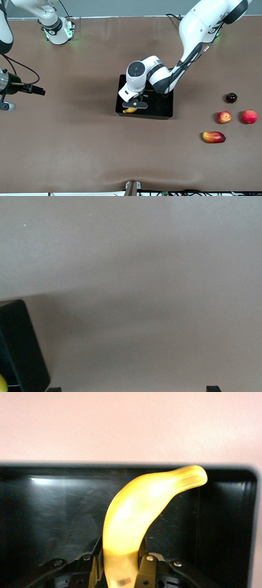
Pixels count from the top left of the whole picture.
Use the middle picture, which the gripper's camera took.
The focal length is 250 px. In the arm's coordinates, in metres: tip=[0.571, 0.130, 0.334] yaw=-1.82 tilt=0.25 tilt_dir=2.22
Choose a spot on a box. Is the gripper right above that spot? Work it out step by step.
Box: pixel (26, 351)
Going straight down, the gripper lands at: (170, 279)
Gap right in the picture ≈ -0.292 m
Gap up in the picture ≈ -0.142 m
Picture right, in the arm's axes = (cos(yaw), sin(yaw)) = (cos(-1.82), sin(-1.82)) = (-0.247, -0.969)
Picture up, in the arm's axes = (-sin(yaw), cos(yaw)) = (0.969, -0.247)
Move = gap right × picture right + gap up × picture up = -0.292 × (-0.247, -0.969) + (-0.142) × (0.969, -0.247) = (-0.065, 0.318) m
New position = tip + move = (0.571, 0.130) + (-0.065, 0.318) = (0.506, 0.448) m
Distance to move = √((-0.065)² + 0.318²) = 0.325 m
Lined up (within 0.02 m)? 0.325 ≥ 0.02, so no
